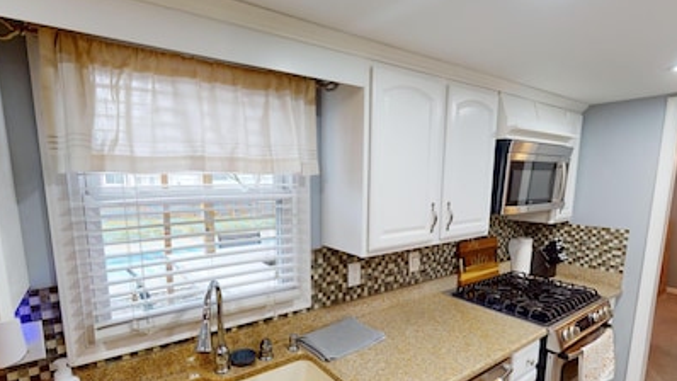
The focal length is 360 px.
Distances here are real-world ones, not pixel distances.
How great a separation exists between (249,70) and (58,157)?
0.68m

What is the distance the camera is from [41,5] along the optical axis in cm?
91

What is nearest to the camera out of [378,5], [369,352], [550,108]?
[378,5]

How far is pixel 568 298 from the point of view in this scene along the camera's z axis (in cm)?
199

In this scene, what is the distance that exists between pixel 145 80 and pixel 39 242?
616 millimetres

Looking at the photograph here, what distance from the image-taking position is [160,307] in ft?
4.28

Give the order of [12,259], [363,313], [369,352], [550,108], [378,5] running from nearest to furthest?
1. [12,259]
2. [378,5]
3. [369,352]
4. [363,313]
5. [550,108]

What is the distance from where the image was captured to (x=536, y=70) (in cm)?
181

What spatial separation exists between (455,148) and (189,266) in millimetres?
1339

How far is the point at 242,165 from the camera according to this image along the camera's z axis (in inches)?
53.2

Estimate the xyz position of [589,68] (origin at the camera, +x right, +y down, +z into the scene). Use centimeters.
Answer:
(115, -54, 177)

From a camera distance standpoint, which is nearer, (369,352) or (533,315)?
(369,352)

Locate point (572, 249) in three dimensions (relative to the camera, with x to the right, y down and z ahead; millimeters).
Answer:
(1725, 458, 2670)

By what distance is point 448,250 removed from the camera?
225cm

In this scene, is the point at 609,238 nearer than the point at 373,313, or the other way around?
the point at 373,313

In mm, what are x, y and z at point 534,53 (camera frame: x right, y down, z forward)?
(803, -545, 1578)

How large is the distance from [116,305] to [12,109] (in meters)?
0.68

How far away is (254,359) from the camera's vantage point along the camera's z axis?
1313 mm

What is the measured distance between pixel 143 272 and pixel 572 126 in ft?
8.68

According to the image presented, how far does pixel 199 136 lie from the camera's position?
1.26 metres

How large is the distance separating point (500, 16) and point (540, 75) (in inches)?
32.5

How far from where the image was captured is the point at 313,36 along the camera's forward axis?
1.34m

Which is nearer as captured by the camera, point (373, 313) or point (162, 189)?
point (162, 189)
